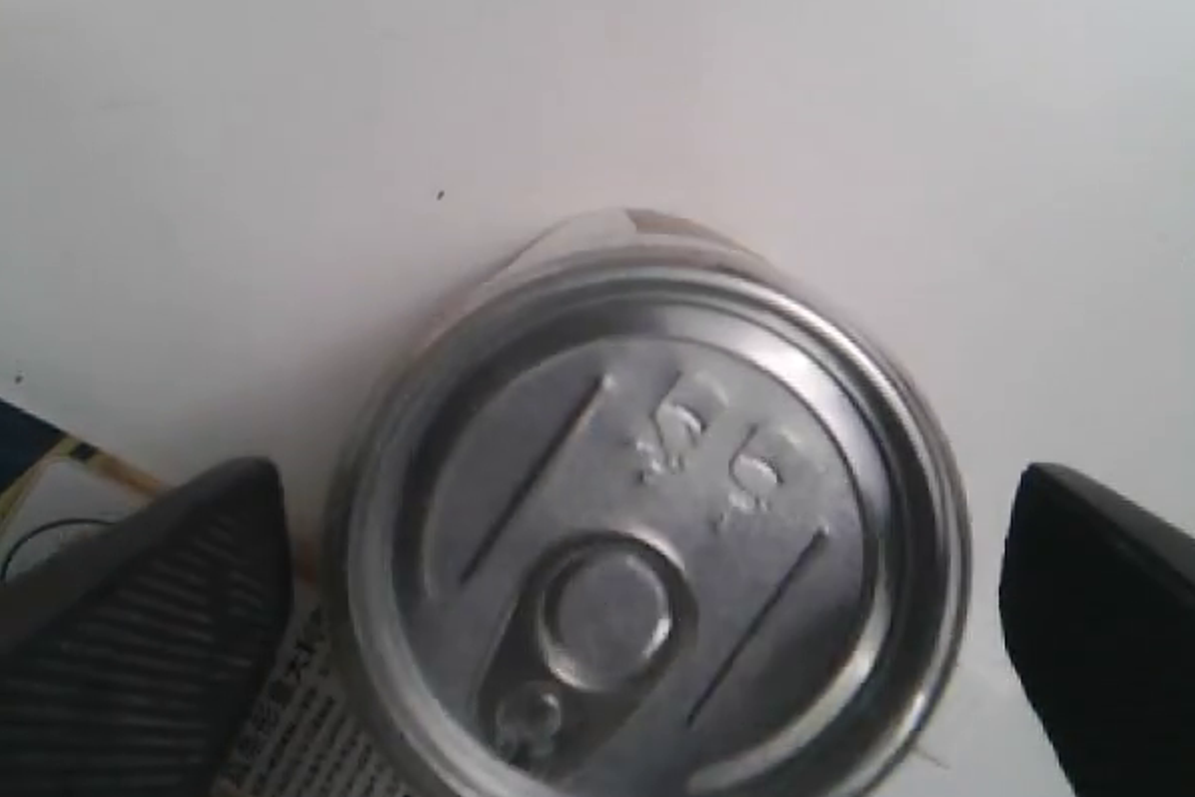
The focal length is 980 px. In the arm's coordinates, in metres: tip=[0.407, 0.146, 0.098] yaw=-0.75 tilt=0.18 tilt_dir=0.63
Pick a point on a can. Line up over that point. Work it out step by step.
Can: pixel (647, 575)
Where the gripper would land: (646, 584)
Gap right in the picture: about 0.000 m
Gap up in the picture: about 0.006 m
Picture right, in the arm's axes = (cos(yaw), sin(yaw)) = (cos(-0.75), sin(-0.75)) = (0.732, -0.682)
Picture up, in the arm's axes = (-sin(yaw), cos(yaw)) = (0.682, 0.732)
Move = gap right * picture right + gap up * picture up = 0.000 * (0.732, -0.682) + 0.006 * (0.682, 0.732) = (0.004, 0.004) m
Target = tip + move = (0.407, 0.146) + (0.004, 0.004) = (0.411, 0.150) m
Length of the move = sqrt(0.004^2 + 0.004^2) = 0.006 m
Lined up before the move (within 0.02 m)? 0.006 < 0.02, so yes
